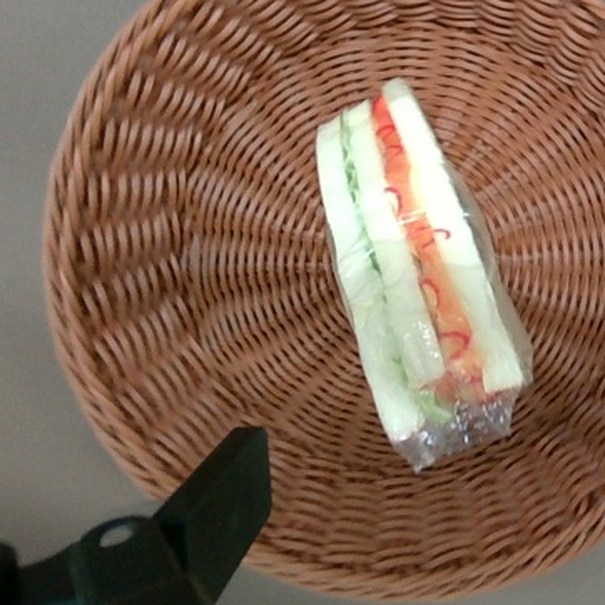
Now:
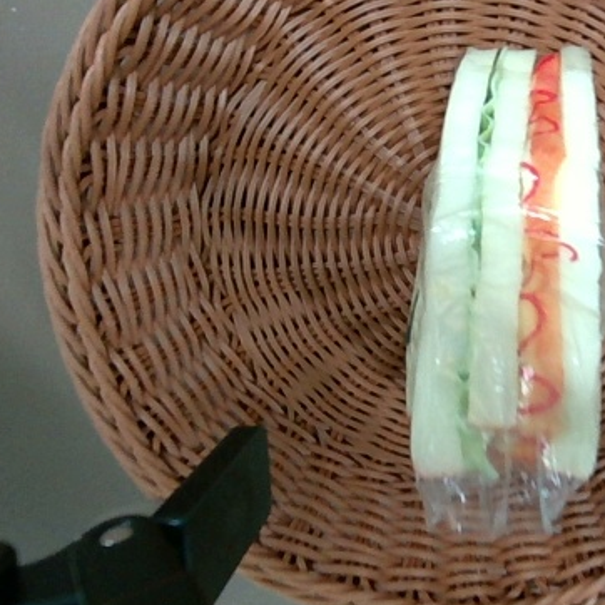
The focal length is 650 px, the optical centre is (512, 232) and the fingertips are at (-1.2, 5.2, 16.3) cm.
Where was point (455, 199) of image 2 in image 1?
[347, 242]
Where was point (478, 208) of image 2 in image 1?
[365, 237]
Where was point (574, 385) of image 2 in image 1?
[475, 322]
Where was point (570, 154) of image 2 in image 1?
[415, 163]
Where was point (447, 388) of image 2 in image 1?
[389, 374]
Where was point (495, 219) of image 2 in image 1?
[381, 240]
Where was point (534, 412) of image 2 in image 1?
[455, 357]
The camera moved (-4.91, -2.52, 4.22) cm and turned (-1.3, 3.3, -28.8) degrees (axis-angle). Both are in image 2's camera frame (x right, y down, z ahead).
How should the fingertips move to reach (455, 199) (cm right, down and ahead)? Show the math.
Same point in image 1: (347, 242)
Lens distortion: small
Without the rotation = (347, 242) rotated by (1.3, -3.3, 28.8) degrees = (327, 136)
Shift in x = 327 - 455 = -128 px
Pixels from centre = 327 - 512 = -185 px
Depth = (focal length * move right - pixels from centre * move ahead) / shift = (650 * (-4.91) - (-185) * 4.22) / (-128) = (-3191.5 - (-780.7)) / (-128) = -2410.8 / (-128) = 18.8 cm
Right of the camera = (x - centre x) * depth / focal length = (455 - 512) * 18.8 / 650 = -1.6 cm
Down from the camera = (y - centre y) * depth / focal length = (199 - 232) * 18.8 / 650 = -1.0 cm
Offset = (right, down, depth) - fingertips = (-1.6, -1.0, 18.8) - (-1.2, 5.2, 16.3) = (-0.4, -6.2, 2.5) cm
Between the fingers? no
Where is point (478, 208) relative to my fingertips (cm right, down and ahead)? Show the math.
Same point in image 1: (365, 237)
Lens distortion: small
Without the rotation = (365, 237) rotated by (1.3, -3.3, 28.8) degrees = (346, 141)
Shift in x = 346 - 478 = -132 px
Pixels from centre = 346 - 512 = -166 px
Depth = (focal length * move right - pixels from centre * move ahead) / shift = (650 * (-4.91) - (-166) * 4.22) / (-132) = (-3191.5 - (-700.52)) / (-132) = -2490.98 / (-132) = 18.9 cm
Right of the camera = (x - centre x) * depth / focal length = (478 - 512) * 18.9 / 650 = -1.0 cm
Down from the camera = (y - centre y) * depth / focal length = (208 - 232) * 18.9 / 650 = -0.7 cm
Offset = (right, down, depth) - fingertips = (-1.0, -0.7, 18.9) - (-1.2, 5.2, 16.3) = (0.2, -5.9, 2.6) cm
Between the fingers? no
